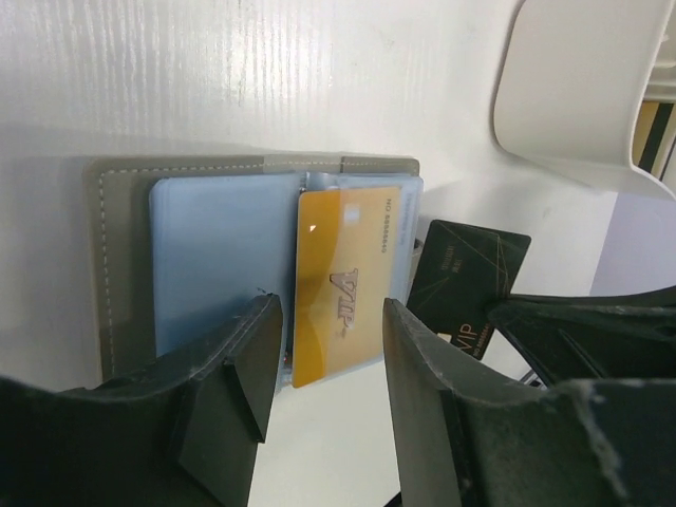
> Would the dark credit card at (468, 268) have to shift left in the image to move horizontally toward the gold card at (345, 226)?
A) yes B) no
A
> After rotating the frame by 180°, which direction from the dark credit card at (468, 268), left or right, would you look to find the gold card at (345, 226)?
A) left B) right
B
